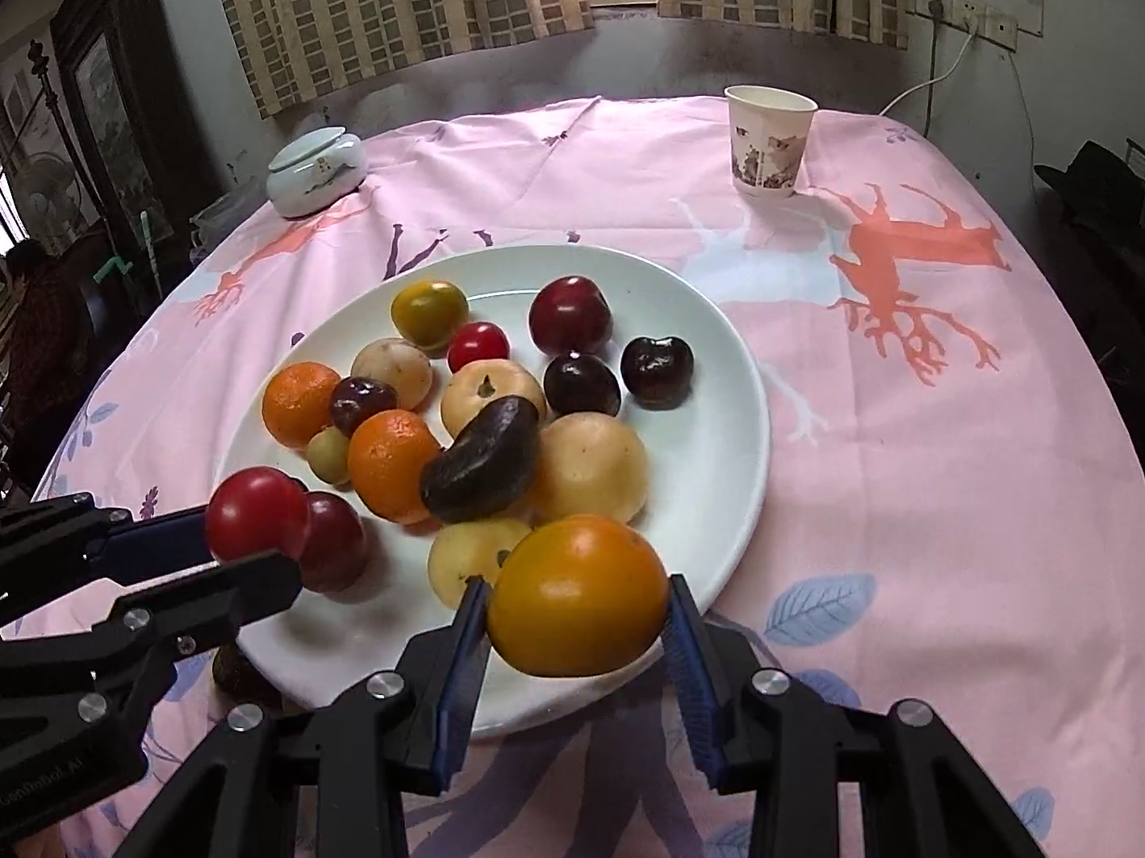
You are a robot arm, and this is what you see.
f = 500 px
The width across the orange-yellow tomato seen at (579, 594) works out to 4 cm.
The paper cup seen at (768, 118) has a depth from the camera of 27 cm.
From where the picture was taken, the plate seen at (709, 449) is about 19 cm away.
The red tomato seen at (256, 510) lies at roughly 11 cm from the camera.
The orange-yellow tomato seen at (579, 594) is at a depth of 10 cm.
